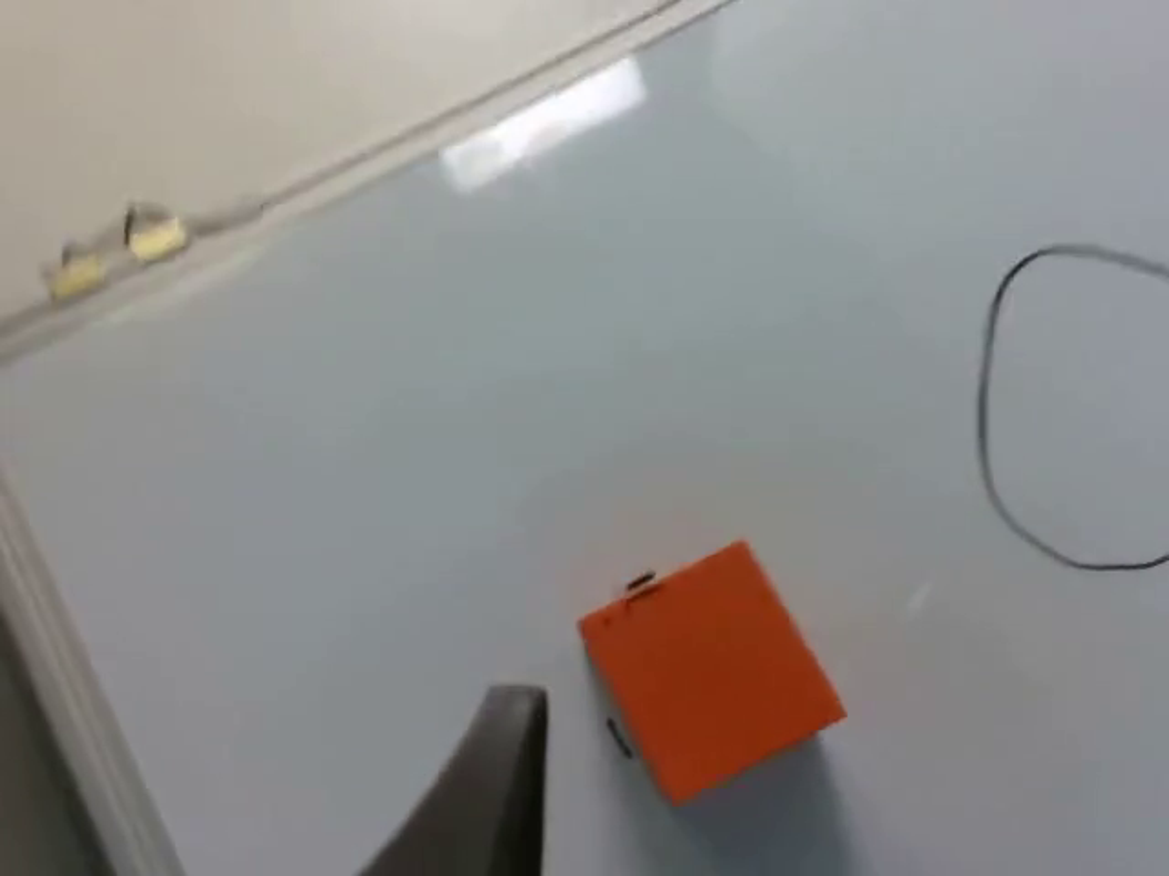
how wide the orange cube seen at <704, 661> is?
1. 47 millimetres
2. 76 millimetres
1
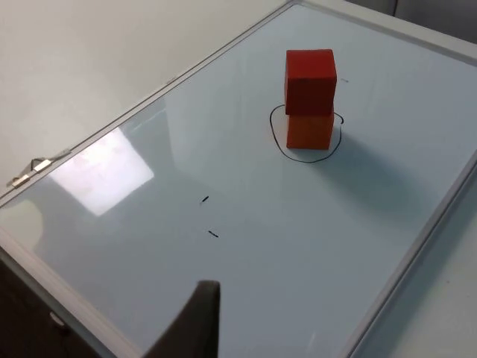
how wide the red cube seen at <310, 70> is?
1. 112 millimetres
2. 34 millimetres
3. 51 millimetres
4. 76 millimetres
3
